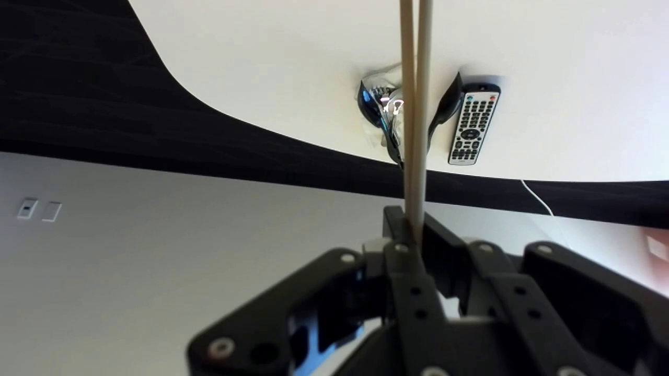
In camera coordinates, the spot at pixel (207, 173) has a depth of 278.2 cm.
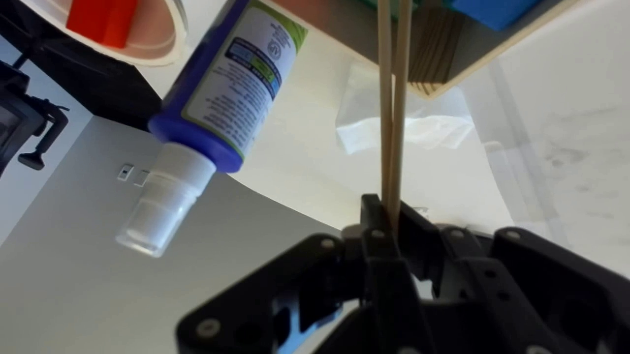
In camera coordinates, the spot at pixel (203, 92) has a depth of 17.2 cm.
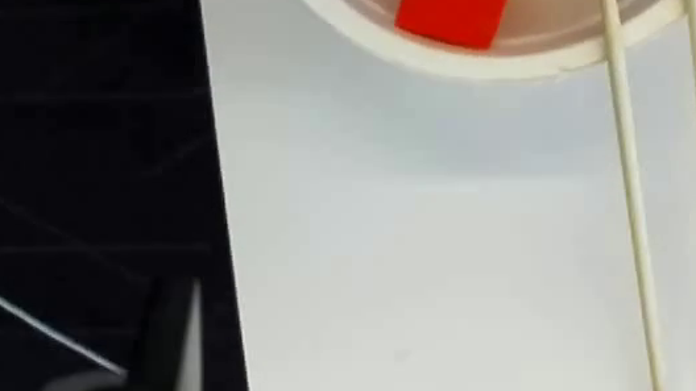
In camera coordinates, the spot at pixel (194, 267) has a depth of 113.6 cm.
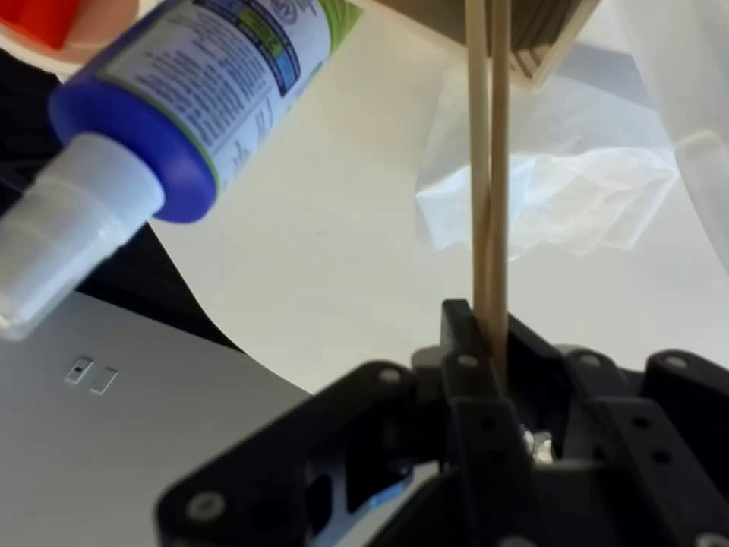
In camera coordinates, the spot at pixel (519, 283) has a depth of 36.2 cm.
